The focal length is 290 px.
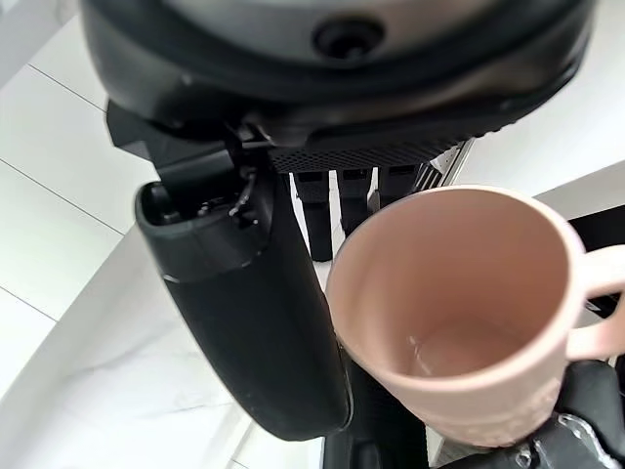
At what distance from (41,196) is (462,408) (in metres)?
1.178

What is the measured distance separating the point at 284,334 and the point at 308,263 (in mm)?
20

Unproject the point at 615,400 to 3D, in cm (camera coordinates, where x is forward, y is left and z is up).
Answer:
(11.7, -12.3, -6.3)

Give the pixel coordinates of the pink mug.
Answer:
(469, 313)

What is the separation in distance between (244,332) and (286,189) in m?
0.037

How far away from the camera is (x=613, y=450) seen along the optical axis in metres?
0.111

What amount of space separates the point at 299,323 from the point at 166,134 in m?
0.054

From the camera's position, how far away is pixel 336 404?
0.096 meters

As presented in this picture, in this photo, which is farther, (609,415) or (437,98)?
(609,415)

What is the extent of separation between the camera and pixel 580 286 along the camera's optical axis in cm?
8.2

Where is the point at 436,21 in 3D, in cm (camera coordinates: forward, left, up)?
(3.9, -1.6, 2.9)

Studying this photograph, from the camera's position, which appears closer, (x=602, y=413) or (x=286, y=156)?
(x=286, y=156)

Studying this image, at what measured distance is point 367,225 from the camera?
11.8 centimetres

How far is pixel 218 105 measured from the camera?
49 mm

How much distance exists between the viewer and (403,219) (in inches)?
4.72

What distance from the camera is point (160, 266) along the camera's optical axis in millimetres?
60

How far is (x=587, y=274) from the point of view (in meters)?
0.102
